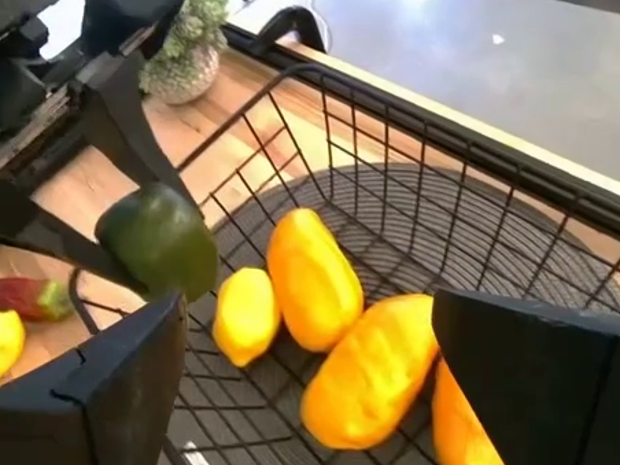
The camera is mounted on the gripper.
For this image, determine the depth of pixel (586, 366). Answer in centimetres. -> Roughly 6.6 centimetres from the viewpoint.
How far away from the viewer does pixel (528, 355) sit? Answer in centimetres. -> Around 7.6 centimetres.
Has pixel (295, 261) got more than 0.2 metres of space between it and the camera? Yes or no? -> Yes
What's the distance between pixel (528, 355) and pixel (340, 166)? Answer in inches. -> roughly 14.2 inches
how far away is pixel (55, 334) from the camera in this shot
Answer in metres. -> 0.404 metres.
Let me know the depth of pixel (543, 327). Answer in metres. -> Looks like 0.075 metres.
